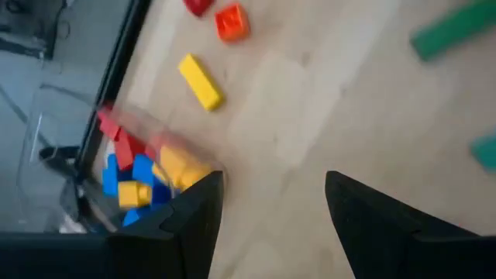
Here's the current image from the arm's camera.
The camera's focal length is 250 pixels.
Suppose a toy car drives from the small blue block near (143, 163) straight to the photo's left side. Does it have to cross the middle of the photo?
no
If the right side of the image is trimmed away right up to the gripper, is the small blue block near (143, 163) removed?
no
